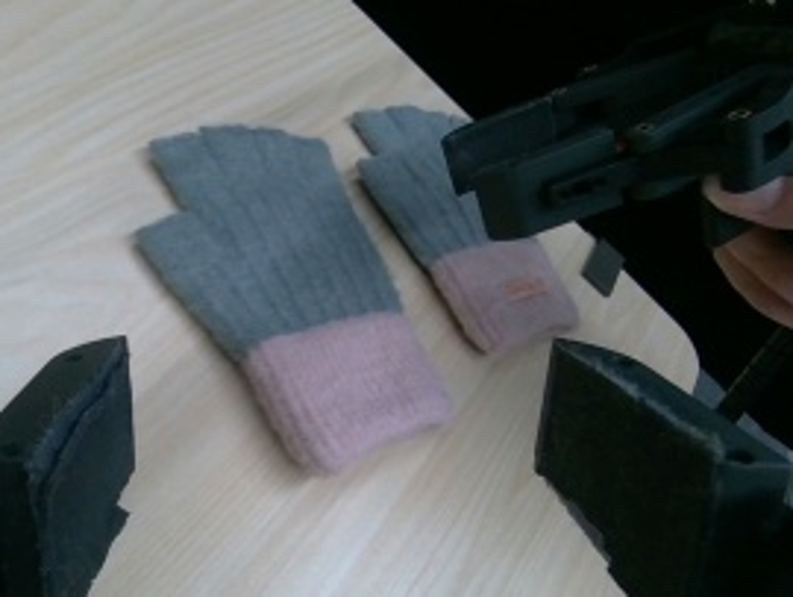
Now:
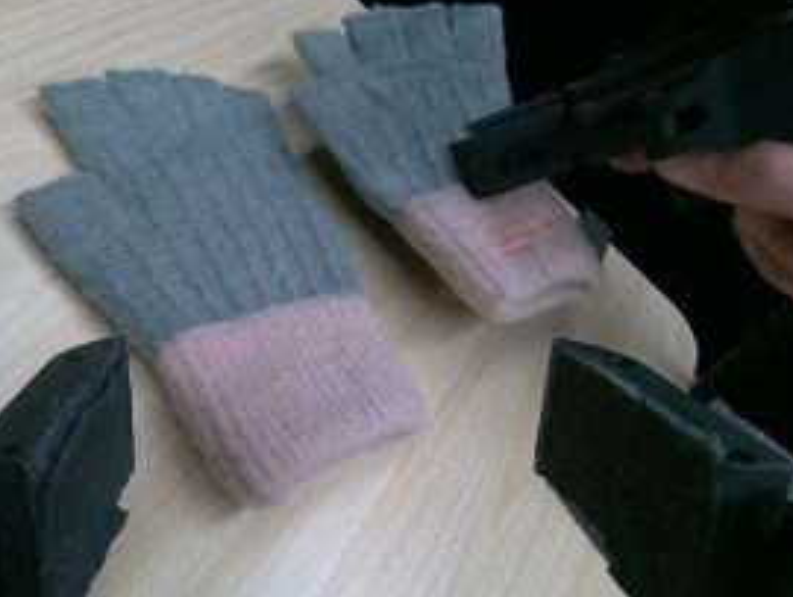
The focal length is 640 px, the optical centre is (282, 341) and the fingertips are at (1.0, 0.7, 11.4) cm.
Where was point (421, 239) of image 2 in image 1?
[447, 286]
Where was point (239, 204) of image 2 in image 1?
[305, 237]
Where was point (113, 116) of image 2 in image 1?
[206, 164]
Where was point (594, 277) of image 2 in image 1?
[575, 322]
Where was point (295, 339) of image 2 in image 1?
[350, 348]
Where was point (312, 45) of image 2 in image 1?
[370, 122]
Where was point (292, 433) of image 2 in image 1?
[349, 421]
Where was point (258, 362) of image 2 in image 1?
[322, 365]
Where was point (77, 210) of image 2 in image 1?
[182, 242]
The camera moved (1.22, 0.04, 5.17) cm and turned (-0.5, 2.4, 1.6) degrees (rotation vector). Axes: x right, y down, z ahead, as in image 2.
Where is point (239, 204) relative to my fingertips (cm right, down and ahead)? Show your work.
Same point in image 1: (305, 237)
Lens distortion: small
With the camera's turn undone = (305, 237) rotated by (0.5, -2.4, -1.6) degrees = (275, 231)
Disparity in x = 275 - 239 = 36 px
Pixels from centre = 275 - 282 = -7 px
Depth = (focal length · move right - pixels from centre · move ahead) / disparity = (640 · 1.22 - (-7) · 5.17) / 36 = (780.8 - (-36.19)) / 36 = 816.99 / 36 = 22.7 cm
Right of the camera = (x - centre x) · depth / focal length = (239 - 282) · 22.7 / 640 = -1.5 cm
Down from the camera = (y - centre y) · depth / focal length = (204 - 341) · 22.7 / 640 = -4.9 cm
From the fingertips = (right, down, depth) - fingertips = (-1.5, -4.9, 22.7) - (1.0, 0.7, 11.4) = (-2.5, -5.6, 11.3) cm
Is that point where the fingertips would close? no
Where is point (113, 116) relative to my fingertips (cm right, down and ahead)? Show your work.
Same point in image 1: (206, 164)
Lens distortion: small
With the camera's turn undone = (206, 164) rotated by (0.5, -2.4, -1.6) degrees = (173, 159)
Disparity in x = 173 - 113 = 60 px
Pixels from centre = 173 - 282 = -109 px
Depth = (focal length · move right - pixels from centre · move ahead) / disparity = (640 · 1.22 - (-109) · 5.17) / 60 = (780.8 - (-563.53)) / 60 = 1344.33 / 60 = 22.4 cm
Right of the camera = (x - centre x) · depth / focal length = (113 - 282) · 22.4 / 640 = -5.9 cm
Down from the camera = (y - centre y) · depth / focal length = (116 - 341) · 22.4 / 640 = -7.9 cm
From the fingertips = (right, down, depth) - fingertips = (-5.9, -7.9, 22.4) - (1.0, 0.7, 11.4) = (-6.9, -8.6, 11.0) cm
Is that point where the fingertips would close? no
